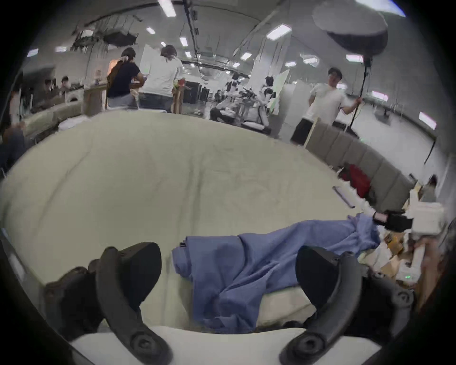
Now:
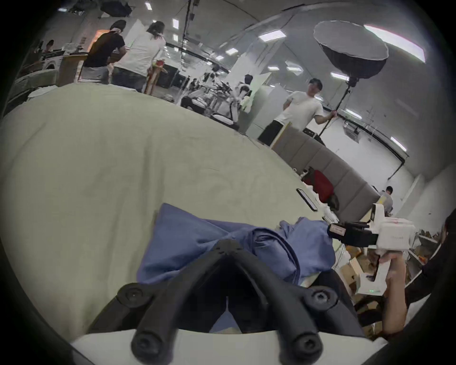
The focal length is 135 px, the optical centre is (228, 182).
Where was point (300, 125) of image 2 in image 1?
[329, 119]
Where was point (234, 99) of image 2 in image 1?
[260, 103]
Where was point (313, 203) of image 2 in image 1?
[351, 200]
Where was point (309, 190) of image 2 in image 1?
[346, 186]
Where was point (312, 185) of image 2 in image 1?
[350, 180]
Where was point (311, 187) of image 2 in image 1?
[348, 182]
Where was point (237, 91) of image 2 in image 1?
[262, 95]
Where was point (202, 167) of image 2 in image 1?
[242, 175]
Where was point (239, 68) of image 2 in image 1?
[258, 71]
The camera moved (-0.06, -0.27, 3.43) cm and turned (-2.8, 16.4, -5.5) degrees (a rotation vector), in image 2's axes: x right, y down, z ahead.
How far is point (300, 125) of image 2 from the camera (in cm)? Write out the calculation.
Same point in image 1: (329, 119)
Lens distortion: too large to triangulate
Depth by eye: about 158.0 cm
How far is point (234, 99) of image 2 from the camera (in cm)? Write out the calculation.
Same point in image 1: (260, 103)
Lens distortion: too large to triangulate
Depth by eye: about 259.5 cm
